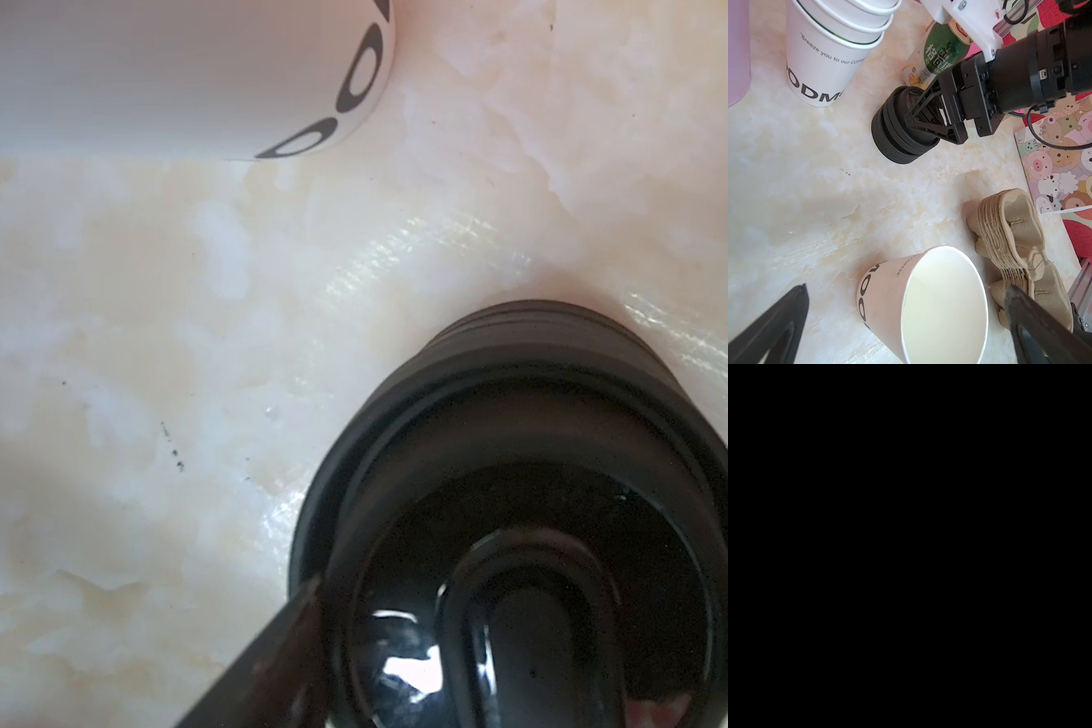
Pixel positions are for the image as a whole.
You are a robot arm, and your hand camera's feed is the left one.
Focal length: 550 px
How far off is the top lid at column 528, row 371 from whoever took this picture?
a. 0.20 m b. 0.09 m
b.
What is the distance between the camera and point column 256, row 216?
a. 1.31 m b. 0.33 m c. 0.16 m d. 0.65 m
c.
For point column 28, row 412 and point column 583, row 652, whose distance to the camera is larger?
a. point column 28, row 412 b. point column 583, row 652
a.
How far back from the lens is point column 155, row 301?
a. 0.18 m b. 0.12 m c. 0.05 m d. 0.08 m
a.
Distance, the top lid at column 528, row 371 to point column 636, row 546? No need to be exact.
0.03 m.
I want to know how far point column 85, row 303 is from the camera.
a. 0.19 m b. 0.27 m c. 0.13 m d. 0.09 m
a.
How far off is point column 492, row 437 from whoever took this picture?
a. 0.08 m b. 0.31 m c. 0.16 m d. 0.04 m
a.
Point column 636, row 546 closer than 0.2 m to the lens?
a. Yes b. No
a.
